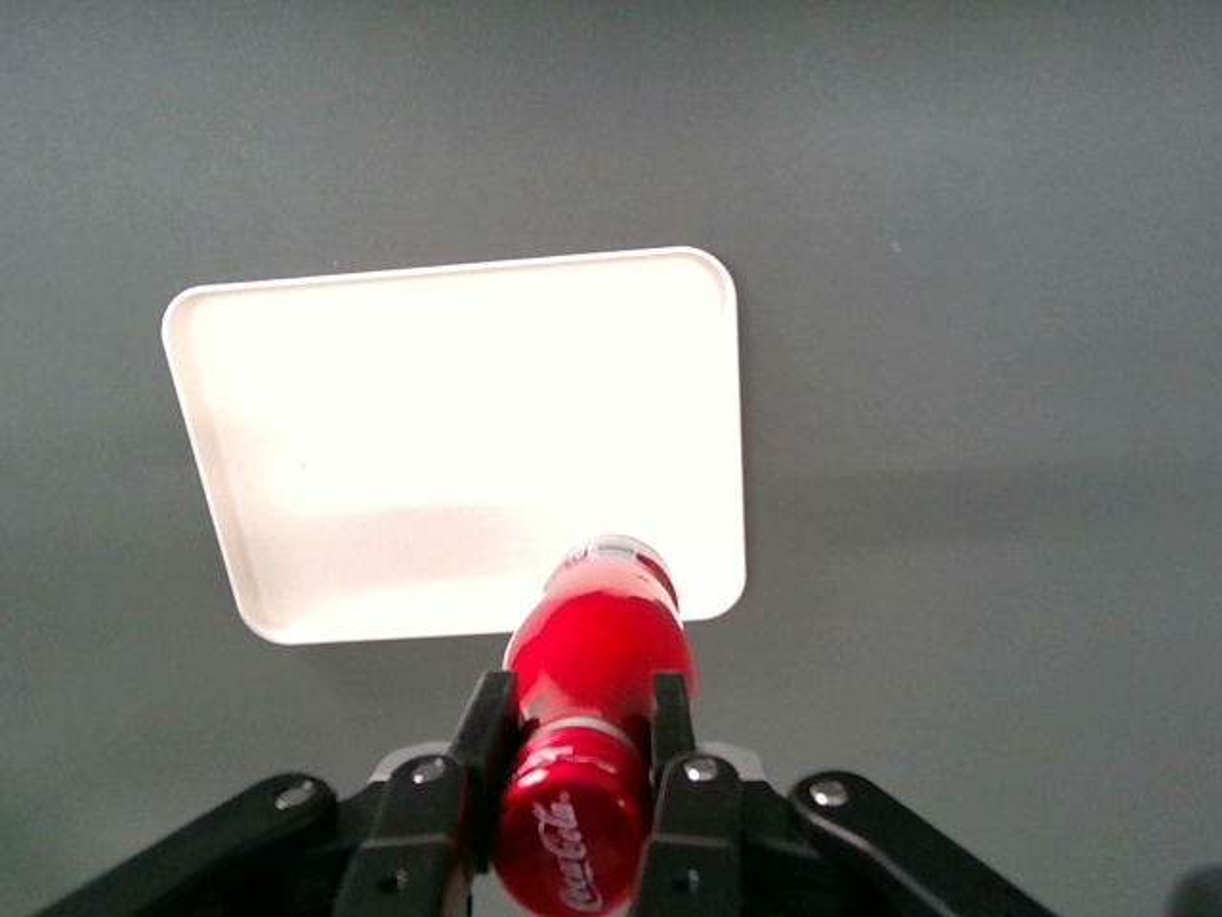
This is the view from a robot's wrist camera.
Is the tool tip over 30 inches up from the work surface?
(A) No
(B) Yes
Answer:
A
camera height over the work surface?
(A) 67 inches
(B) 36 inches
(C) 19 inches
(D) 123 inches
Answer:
C
